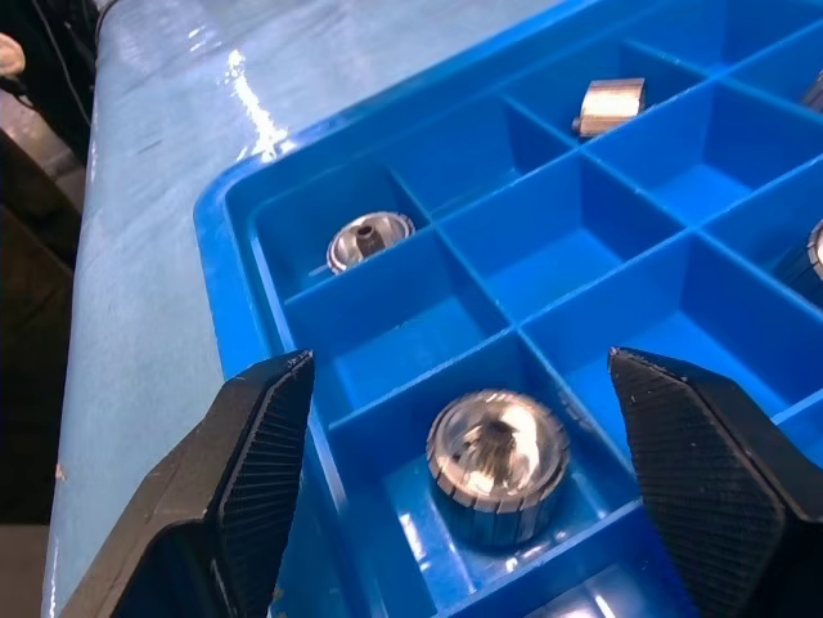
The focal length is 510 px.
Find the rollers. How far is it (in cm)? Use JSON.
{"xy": [498, 461], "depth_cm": 12.3}
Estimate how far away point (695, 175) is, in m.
0.19
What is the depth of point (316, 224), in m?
0.20
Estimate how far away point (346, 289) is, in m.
0.17
